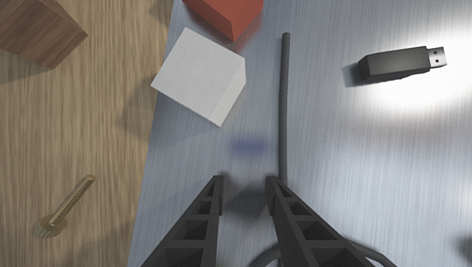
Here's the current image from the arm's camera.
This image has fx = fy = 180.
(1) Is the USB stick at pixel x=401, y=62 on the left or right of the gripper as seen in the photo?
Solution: right
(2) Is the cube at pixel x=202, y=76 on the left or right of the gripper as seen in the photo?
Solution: left
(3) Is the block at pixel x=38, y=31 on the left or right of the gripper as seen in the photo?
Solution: left
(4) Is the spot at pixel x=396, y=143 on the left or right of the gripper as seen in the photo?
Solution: right
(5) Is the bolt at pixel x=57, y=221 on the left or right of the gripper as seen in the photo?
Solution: left
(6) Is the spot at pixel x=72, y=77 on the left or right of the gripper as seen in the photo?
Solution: left
